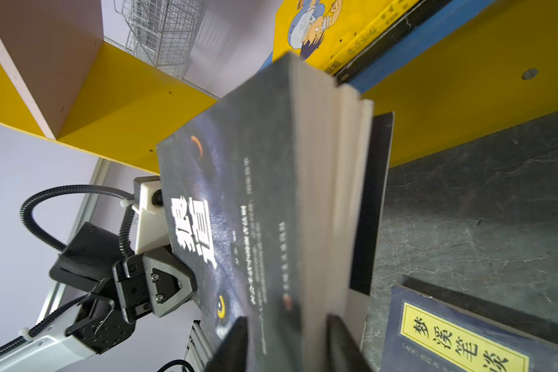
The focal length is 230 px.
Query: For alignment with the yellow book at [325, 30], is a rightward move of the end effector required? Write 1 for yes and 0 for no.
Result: 1
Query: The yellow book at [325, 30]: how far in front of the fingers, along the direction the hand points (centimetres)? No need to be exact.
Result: 17
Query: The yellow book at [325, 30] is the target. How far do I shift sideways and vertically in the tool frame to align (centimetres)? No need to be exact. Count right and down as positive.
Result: 4, -12
